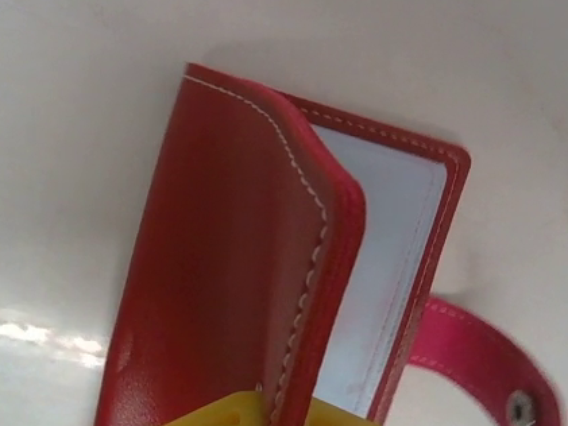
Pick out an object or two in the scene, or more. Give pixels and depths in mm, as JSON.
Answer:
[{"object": "holder", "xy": [234, 247], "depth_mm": 117}]

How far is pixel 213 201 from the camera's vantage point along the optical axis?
12.3cm

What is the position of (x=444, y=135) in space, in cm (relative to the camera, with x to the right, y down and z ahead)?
(4.3, -2.1, 14.5)

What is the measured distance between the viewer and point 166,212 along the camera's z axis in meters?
0.127

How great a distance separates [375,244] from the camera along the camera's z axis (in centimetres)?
14.5

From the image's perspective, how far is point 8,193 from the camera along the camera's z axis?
120mm

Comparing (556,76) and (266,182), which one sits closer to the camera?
(266,182)

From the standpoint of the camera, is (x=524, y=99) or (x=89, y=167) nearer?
(x=89, y=167)

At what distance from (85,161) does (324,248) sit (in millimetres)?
75

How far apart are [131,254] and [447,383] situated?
10.2 centimetres

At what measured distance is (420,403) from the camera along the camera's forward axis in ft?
0.526

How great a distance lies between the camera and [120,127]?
123 mm

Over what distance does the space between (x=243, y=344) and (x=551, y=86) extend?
0.368 ft

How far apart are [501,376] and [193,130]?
4.48 inches

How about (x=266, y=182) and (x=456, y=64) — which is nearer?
(x=266, y=182)

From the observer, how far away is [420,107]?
0.464 feet

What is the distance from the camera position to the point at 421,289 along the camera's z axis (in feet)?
0.495

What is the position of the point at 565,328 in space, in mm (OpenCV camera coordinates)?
(90, 37, 169)
